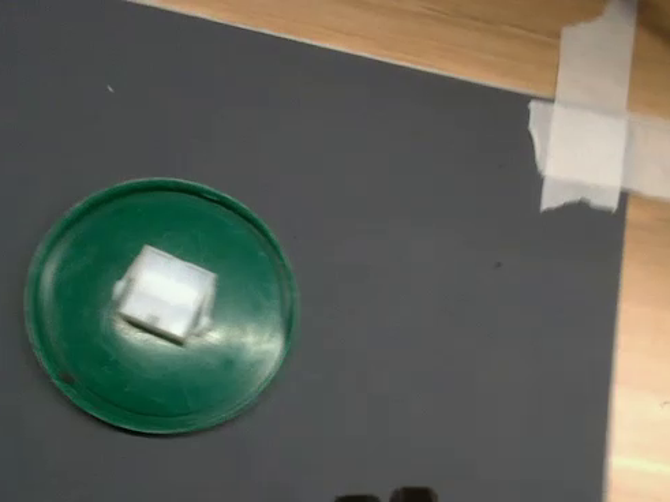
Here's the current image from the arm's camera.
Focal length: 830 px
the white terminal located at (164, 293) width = 32 millimetres
